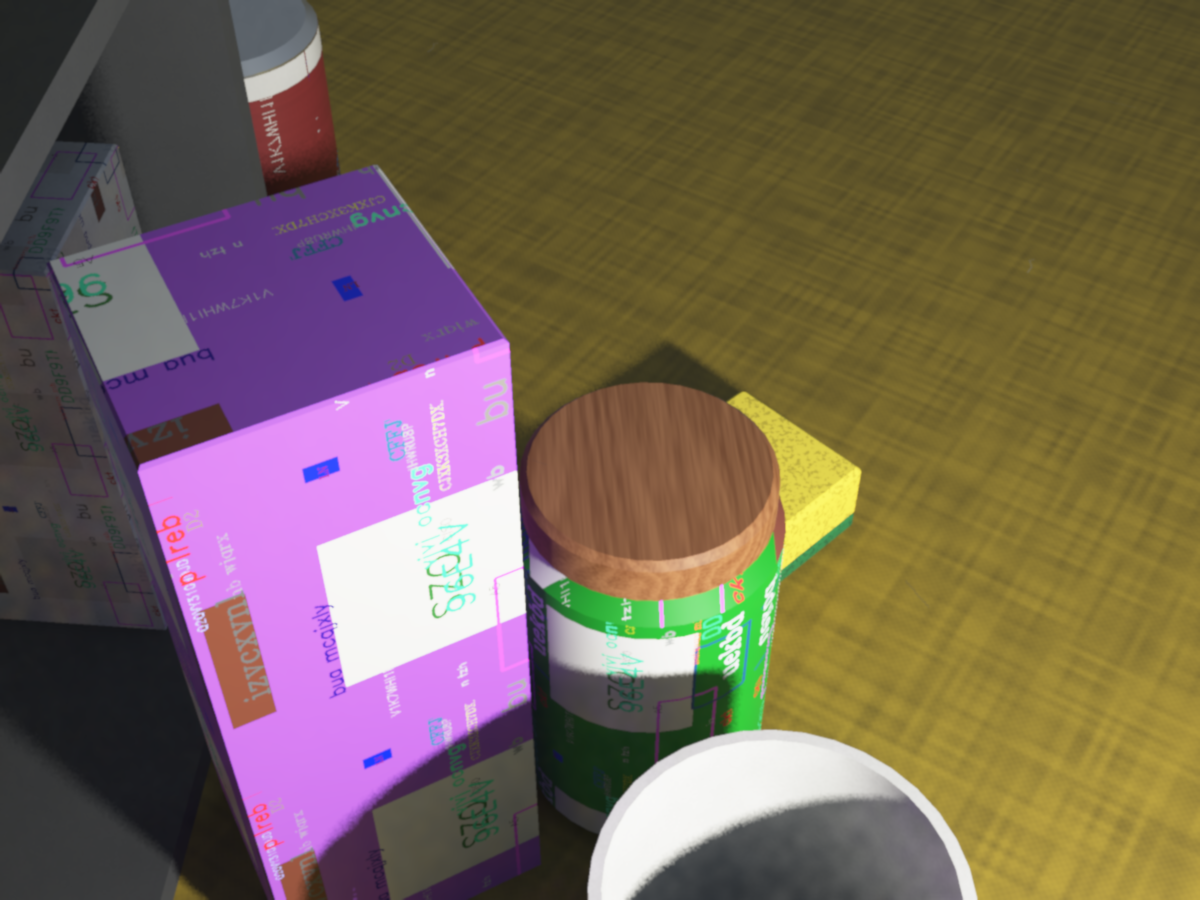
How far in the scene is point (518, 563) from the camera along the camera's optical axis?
0.354 m

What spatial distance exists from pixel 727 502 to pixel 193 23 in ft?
0.749

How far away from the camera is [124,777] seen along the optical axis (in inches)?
18.31

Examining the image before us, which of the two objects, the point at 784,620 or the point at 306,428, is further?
the point at 784,620

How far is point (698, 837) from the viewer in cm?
38.8

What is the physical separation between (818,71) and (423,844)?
0.487 metres

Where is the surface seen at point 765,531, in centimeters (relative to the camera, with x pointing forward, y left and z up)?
(38.3, -4.2, -2.1)

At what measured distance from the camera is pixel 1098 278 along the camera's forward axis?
649 mm

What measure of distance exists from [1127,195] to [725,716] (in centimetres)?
38.9

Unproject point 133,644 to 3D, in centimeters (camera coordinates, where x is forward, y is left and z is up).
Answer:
(50.1, 15.4, -6.4)

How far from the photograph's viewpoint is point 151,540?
1.073 ft

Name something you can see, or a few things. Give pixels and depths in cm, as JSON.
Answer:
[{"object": "jar", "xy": [644, 584], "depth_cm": 37.2}]

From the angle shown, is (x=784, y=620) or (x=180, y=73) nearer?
(x=180, y=73)

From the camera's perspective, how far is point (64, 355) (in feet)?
1.366

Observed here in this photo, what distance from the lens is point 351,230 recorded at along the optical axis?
0.331m

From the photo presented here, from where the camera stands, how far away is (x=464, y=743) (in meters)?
0.393

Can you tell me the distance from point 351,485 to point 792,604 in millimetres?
249

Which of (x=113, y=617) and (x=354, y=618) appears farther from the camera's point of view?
(x=113, y=617)
